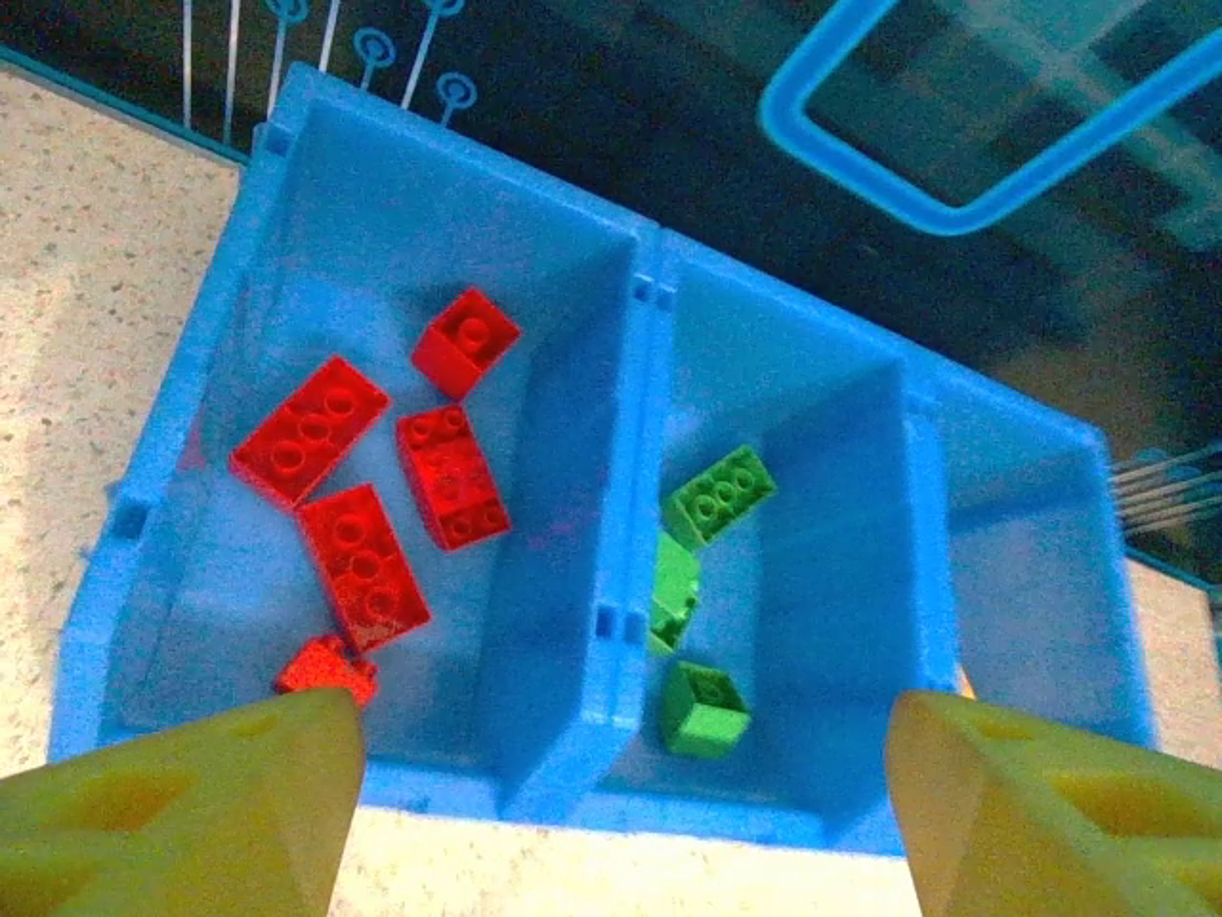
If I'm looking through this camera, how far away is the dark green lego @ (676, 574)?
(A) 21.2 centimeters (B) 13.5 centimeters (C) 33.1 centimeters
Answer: C
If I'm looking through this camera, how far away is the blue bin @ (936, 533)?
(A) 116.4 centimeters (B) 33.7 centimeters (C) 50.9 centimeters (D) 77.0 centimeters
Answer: B
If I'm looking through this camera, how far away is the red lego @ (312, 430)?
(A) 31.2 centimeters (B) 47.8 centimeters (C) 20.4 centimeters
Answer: A
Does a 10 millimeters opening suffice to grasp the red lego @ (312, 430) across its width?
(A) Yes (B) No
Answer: B
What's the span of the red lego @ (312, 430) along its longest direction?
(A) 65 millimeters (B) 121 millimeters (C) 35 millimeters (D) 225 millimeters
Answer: A
